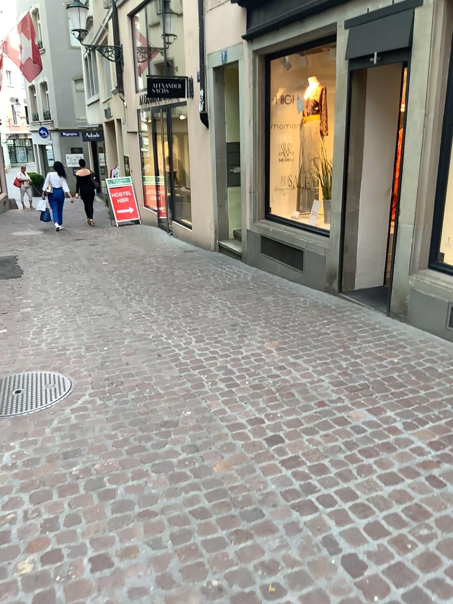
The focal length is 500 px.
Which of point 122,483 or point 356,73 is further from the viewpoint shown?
point 356,73

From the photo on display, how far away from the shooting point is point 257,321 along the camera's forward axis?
4641mm

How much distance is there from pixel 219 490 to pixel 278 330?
2219 mm

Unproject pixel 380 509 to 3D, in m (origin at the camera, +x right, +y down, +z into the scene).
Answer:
(0.65, 0.90, 2.11)

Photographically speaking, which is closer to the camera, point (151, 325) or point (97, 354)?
point (97, 354)

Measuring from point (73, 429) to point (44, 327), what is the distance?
2013 mm

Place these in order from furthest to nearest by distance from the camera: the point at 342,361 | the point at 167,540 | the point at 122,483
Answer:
1. the point at 342,361
2. the point at 122,483
3. the point at 167,540

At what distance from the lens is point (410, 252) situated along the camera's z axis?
421 centimetres

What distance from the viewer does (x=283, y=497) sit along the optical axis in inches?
87.6

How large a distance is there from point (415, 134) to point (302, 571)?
3291 mm

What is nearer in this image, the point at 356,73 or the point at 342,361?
the point at 342,361

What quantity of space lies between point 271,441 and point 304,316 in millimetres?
2144

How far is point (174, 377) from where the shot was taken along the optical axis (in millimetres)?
3559

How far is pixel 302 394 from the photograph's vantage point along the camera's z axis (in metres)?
3.19

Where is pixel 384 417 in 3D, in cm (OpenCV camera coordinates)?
(90, 69, 283)

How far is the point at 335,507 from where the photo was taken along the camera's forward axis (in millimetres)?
2143

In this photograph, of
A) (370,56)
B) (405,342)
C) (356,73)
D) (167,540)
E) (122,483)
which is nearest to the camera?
(167,540)

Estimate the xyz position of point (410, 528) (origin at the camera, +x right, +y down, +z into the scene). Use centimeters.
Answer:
(74, 93, 200)

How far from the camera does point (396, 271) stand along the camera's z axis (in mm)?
4332

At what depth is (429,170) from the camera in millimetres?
3912

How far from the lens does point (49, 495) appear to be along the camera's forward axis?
2.29m

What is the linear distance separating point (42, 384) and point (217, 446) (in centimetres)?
150

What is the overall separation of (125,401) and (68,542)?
1246mm
